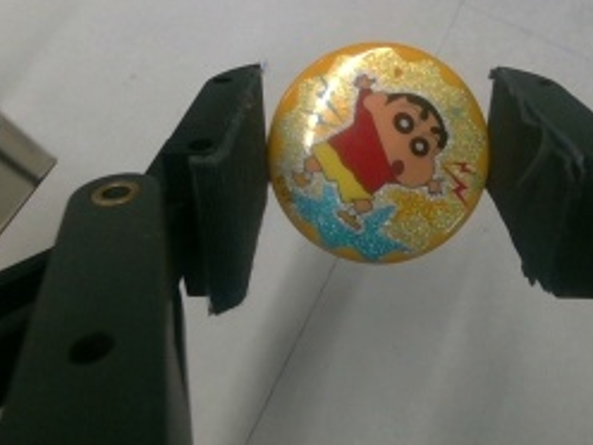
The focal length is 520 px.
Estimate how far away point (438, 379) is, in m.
0.14
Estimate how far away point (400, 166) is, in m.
0.09
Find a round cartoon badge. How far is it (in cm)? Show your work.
Position in the image: (378, 147)
Edge pixels: (269, 153), (486, 153)
Size in the image = 486 - 269 = 217 px
True size ≈ 4.0 cm
Depth = focal length * true size / size in the image = 520 * 4.0 / 217 = 9.6 cm
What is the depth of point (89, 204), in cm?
7.2
